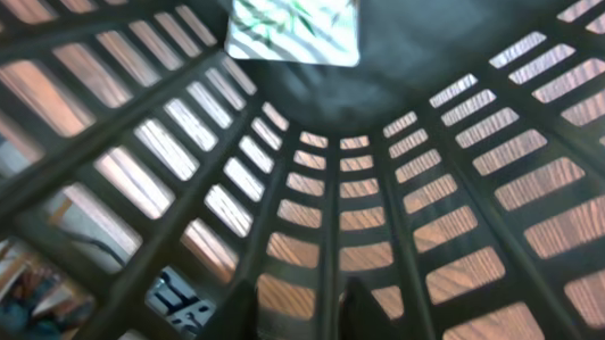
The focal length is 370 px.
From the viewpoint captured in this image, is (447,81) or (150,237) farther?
(447,81)

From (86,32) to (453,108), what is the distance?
0.171 metres

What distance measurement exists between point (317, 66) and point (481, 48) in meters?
0.096

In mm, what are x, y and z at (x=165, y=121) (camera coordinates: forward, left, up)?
(144, 54, 19)

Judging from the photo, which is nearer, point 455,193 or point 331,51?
point 455,193

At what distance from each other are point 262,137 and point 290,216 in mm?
53

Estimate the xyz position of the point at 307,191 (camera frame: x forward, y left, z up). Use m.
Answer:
(0.187, -0.002, -0.011)

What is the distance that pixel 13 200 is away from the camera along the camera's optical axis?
86 millimetres

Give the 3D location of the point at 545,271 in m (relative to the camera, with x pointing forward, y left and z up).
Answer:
(0.109, -0.071, -0.029)

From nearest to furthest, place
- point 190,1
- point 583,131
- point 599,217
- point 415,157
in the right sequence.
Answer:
1. point 599,217
2. point 583,131
3. point 415,157
4. point 190,1

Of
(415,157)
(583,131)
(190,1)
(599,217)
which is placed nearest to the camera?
(599,217)

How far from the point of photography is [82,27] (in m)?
0.132

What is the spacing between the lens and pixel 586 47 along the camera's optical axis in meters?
0.163

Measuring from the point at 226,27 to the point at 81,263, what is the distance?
0.167 meters

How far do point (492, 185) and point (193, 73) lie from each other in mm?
140

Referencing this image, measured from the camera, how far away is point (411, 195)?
16.6 cm

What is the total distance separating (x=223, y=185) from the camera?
150mm

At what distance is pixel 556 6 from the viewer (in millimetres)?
200

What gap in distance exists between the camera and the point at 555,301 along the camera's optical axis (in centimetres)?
10.2

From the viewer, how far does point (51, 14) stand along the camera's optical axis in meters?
0.124

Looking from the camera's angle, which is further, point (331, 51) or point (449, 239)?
point (331, 51)

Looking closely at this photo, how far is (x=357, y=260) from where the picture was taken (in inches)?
5.84

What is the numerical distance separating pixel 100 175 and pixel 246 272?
0.057m
